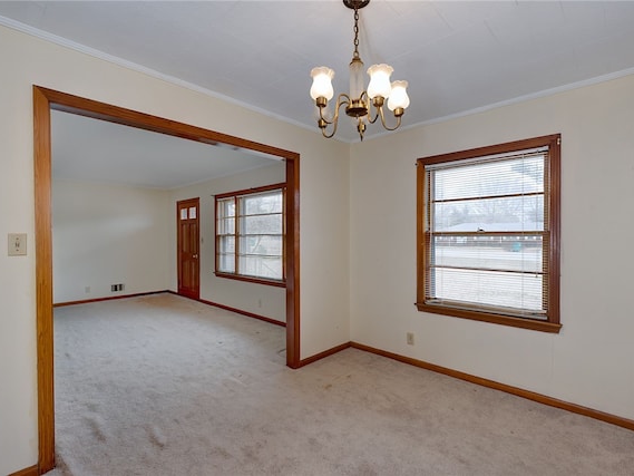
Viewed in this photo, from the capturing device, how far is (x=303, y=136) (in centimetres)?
346

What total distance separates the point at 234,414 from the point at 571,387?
2630 millimetres

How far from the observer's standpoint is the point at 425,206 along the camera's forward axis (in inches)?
131

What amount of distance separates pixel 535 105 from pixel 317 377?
3.08m

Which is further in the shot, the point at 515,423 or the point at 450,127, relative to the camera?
the point at 450,127

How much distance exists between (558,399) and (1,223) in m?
3.96

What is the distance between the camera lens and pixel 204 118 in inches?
104

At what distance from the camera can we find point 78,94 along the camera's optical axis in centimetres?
203

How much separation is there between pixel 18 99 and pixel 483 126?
338cm

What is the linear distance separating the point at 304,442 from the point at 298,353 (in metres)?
1.21

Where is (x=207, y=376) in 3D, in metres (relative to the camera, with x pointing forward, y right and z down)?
(3.18, -1.06, 1.35)

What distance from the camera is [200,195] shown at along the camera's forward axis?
6831mm

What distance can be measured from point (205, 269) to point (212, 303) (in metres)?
0.73

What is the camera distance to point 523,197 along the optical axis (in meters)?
2.75

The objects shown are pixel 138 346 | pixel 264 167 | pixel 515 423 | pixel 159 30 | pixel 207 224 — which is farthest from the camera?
pixel 207 224

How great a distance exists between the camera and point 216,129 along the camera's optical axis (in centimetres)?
273

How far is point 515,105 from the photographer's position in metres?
2.76

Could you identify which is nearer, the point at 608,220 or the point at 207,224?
the point at 608,220

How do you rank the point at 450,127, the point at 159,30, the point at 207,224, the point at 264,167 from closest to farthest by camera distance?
the point at 159,30
the point at 450,127
the point at 264,167
the point at 207,224

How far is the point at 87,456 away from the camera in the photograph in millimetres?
2039

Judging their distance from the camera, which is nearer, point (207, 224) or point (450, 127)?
point (450, 127)

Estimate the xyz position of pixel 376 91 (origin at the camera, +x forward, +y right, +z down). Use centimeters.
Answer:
(153, 28, -69)

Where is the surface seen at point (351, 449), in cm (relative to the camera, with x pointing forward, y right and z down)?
(208, 22, 136)
